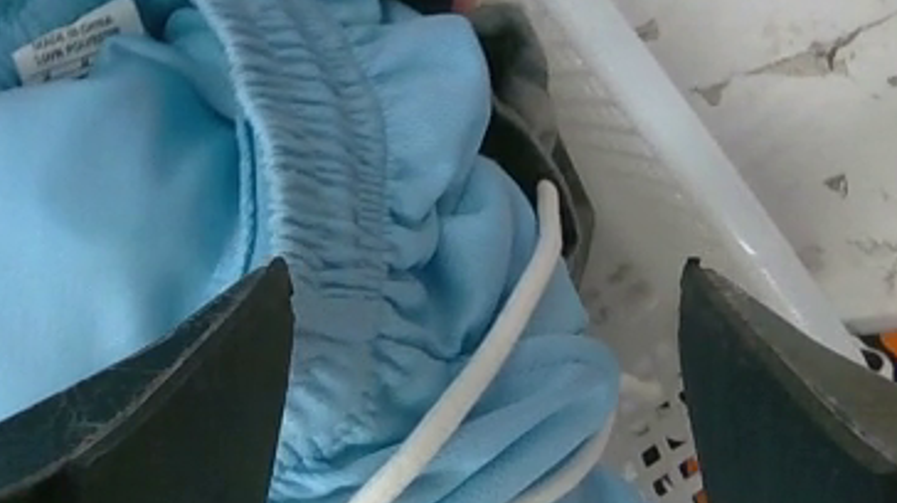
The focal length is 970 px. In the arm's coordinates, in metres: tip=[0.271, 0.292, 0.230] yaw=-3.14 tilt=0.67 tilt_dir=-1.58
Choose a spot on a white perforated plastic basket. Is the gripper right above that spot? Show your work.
White perforated plastic basket: pixel (673, 203)
Going straight down, the gripper lands at: (483, 189)
Error right in the image ≈ 0.055 m
Error up in the image ≈ -0.017 m
Image right, in the arm's axes = (cos(yaw), sin(yaw)) = (cos(-3.14), sin(-3.14)) = (-1.000, -0.002)
Image up, in the arm's axes = (-sin(yaw), cos(yaw)) = (0.002, -1.000)
Move = error right × image right + error up × image up = 0.055 × (-1.000, -0.002) + (-0.017) × (0.002, -1.000) = (-0.055, 0.017) m
New position = tip + move = (0.271, 0.292) + (-0.055, 0.017) = (0.216, 0.309) m
Length of the move = √((-0.055)² + 0.017²) = 0.058 m
Lined up (within 0.02 m)? 0.058 ≥ 0.02, so no
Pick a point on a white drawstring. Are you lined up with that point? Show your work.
White drawstring: pixel (393, 477)
Going straight down, the gripper lands at: (483, 189)
Error right in the image ≈ -0.018 m
Error up in the image ≈ -0.053 m
Image right, in the arm's axes = (cos(yaw), sin(yaw)) = (cos(-3.14), sin(-3.14)) = (-1.000, -0.002)
Image up, in the arm's axes = (-sin(yaw), cos(yaw)) = (0.002, -1.000)
Move = error right × image right + error up × image up = -0.018 × (-1.000, -0.002) + (-0.053) × (0.002, -1.000) = (0.018, 0.053) m
New position = tip + move = (0.271, 0.292) + (0.018, 0.053) = (0.289, 0.345) m
Length of the move = √(0.018² + 0.053²) = 0.056 m
Lined up (within 0.02 m)? 0.056 ≥ 0.02, so no
